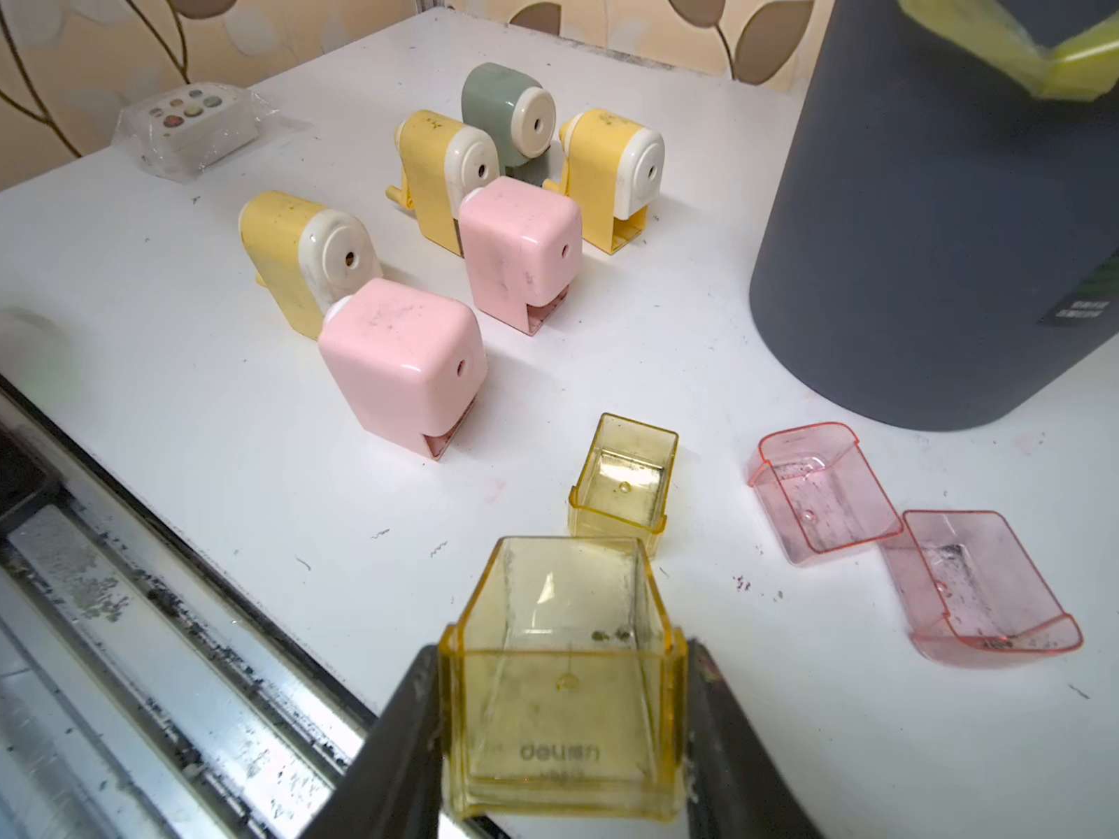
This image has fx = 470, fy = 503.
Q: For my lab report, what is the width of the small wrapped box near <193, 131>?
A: 8.2 centimetres
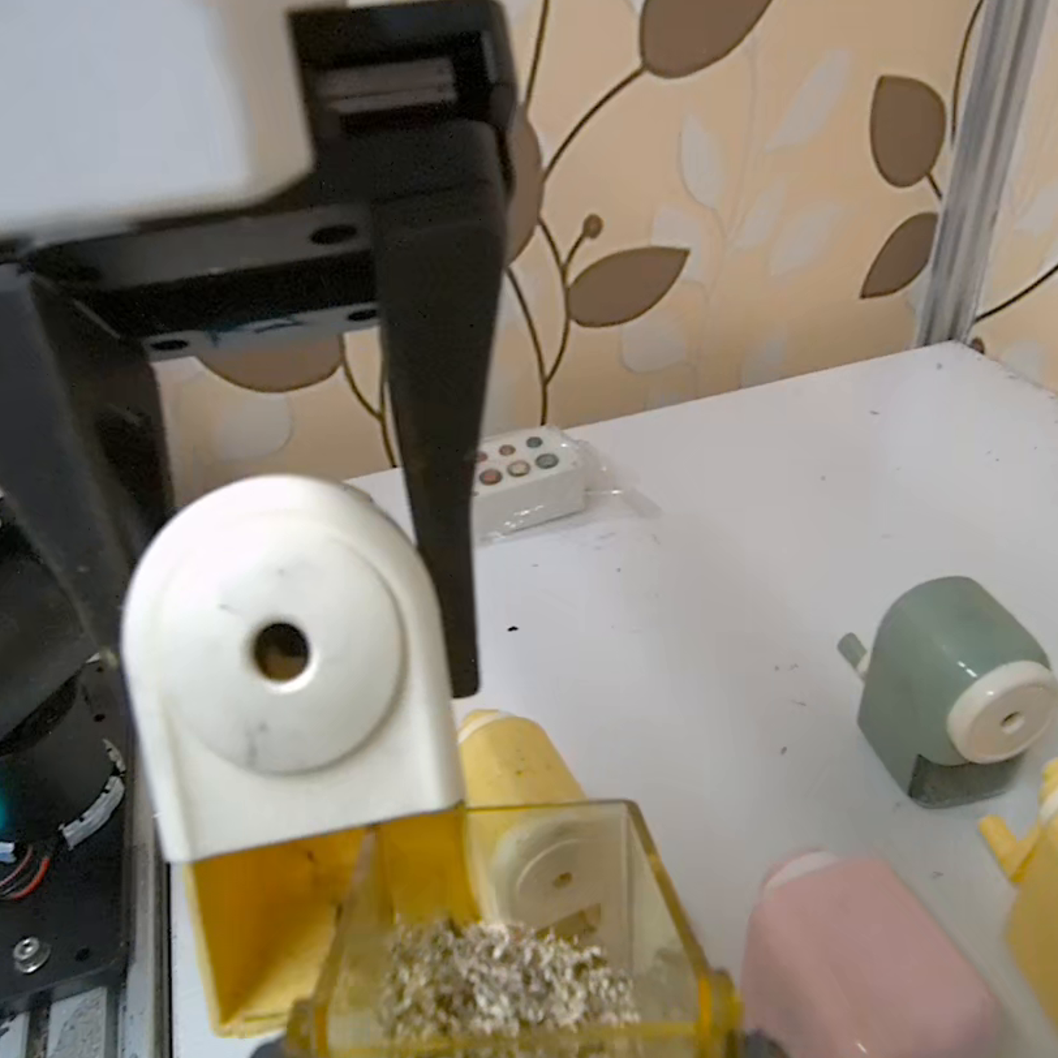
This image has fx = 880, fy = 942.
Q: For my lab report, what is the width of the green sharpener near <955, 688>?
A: 8.7 centimetres
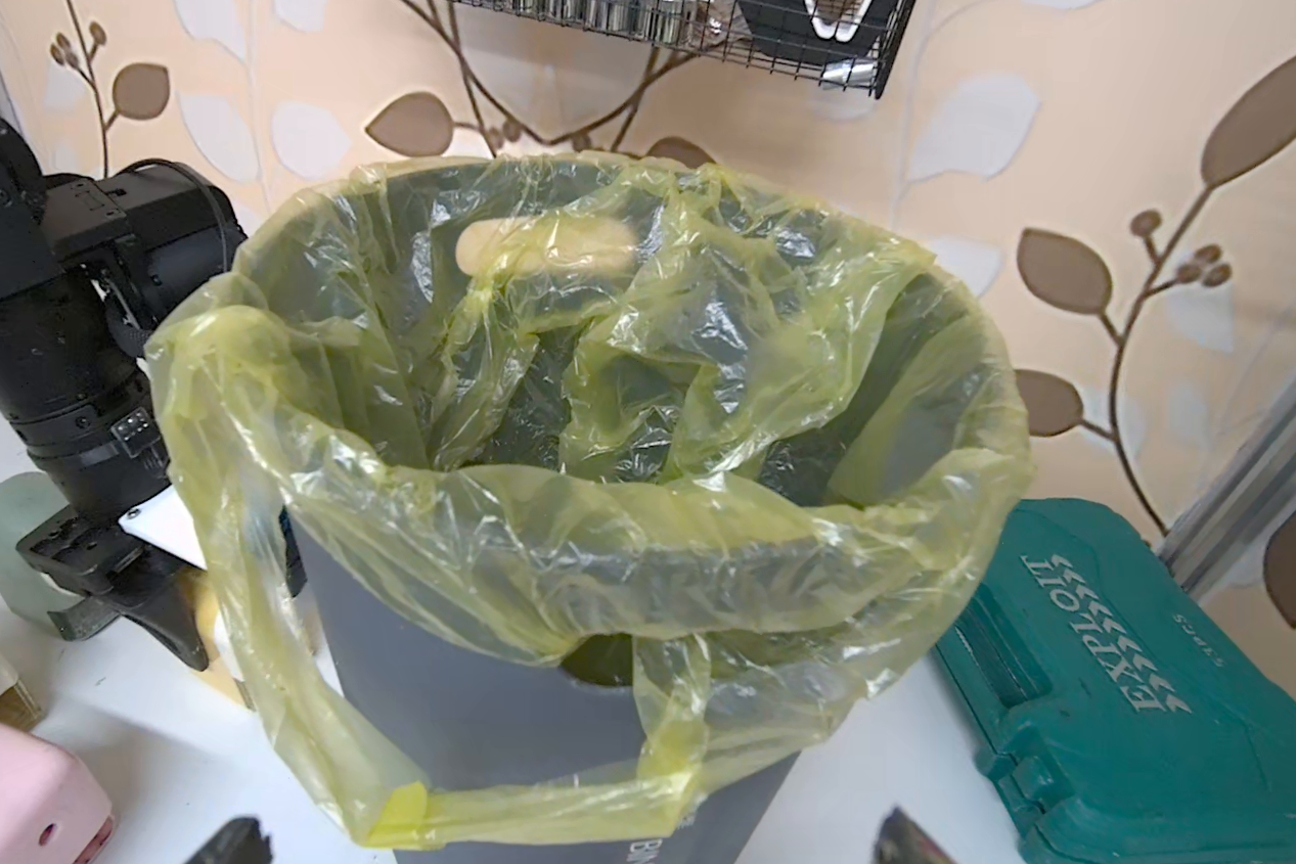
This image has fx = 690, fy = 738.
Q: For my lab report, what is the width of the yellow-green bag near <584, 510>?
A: 20.6 centimetres
